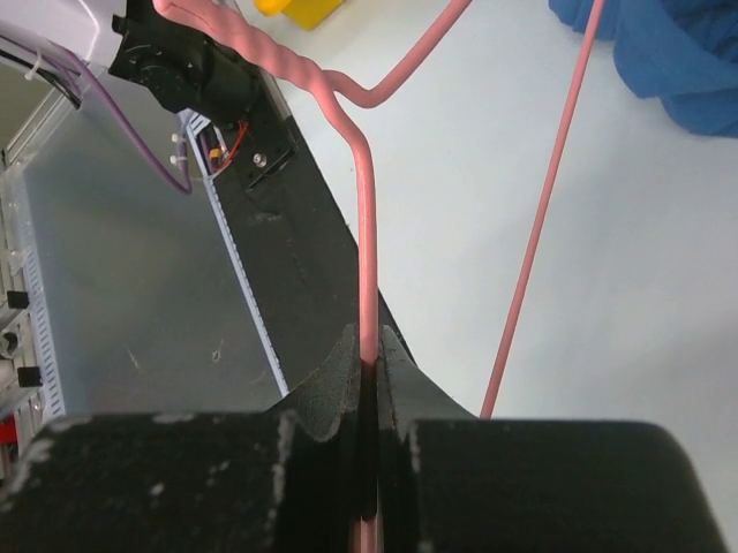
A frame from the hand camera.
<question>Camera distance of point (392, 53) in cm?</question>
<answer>Around 40.2 cm</answer>
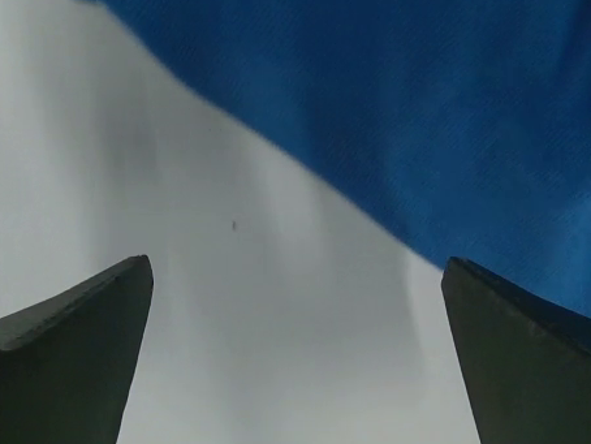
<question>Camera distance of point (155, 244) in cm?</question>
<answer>Around 18.2 cm</answer>
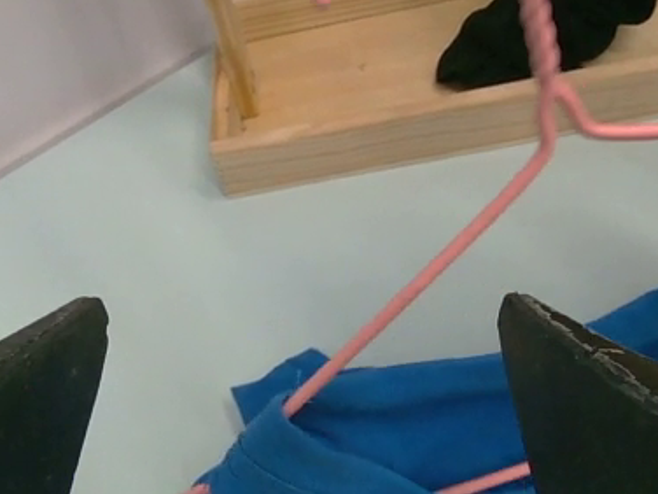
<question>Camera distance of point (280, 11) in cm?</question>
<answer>Around 70.1 cm</answer>
